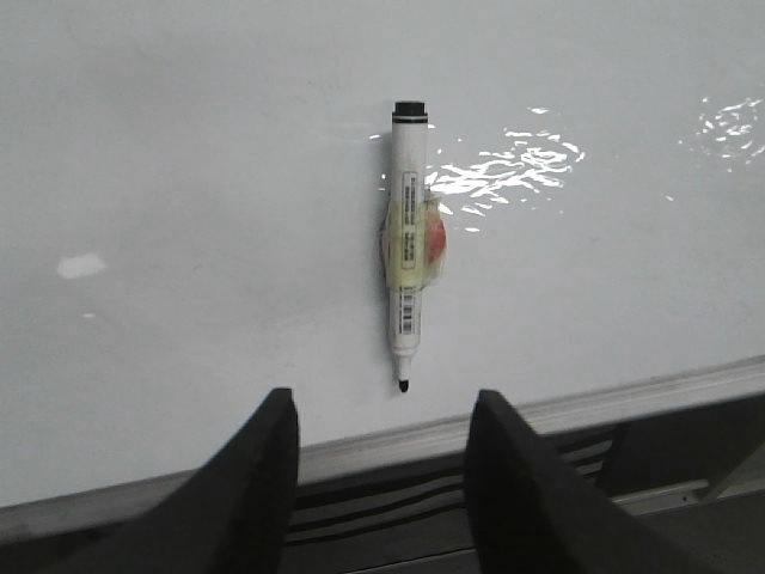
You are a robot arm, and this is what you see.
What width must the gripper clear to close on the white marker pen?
around 16 mm
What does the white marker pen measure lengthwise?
around 136 mm
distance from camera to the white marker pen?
around 255 mm
